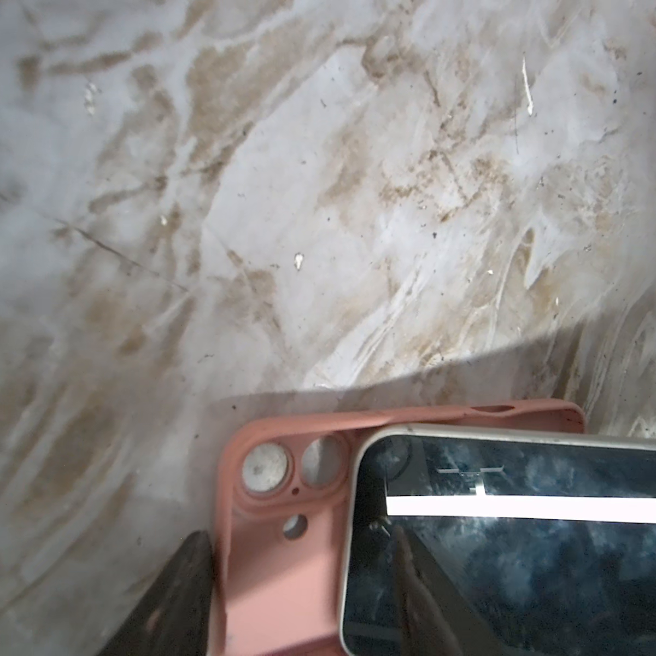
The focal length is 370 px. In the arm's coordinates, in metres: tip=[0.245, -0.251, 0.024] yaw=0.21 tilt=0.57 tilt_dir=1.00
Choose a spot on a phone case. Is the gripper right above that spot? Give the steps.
Phone case: pixel (283, 579)
Where the gripper would land: (286, 535)
Error right in the image ≈ -0.001 m
Error up in the image ≈ -0.012 m
Image right, in the arm's axes = (cos(yaw), sin(yaw)) = (cos(0.21), sin(0.21)) = (0.978, 0.208)
Image up, in the arm's axes = (-sin(yaw), cos(yaw)) = (-0.208, 0.978)
Move = error right * image right + error up * image up = -0.001 * (0.978, 0.208) + (-0.012) * (-0.208, 0.978) = (0.002, -0.012) m
New position = tip + move = (0.245, -0.251) + (0.002, -0.012) = (0.247, -0.263) m
Distance to move = sqrt(0.002^2 + (-0.012)^2) = 0.012 m
Lined up (within 0.02 m)? 0.012 < 0.02, so yes
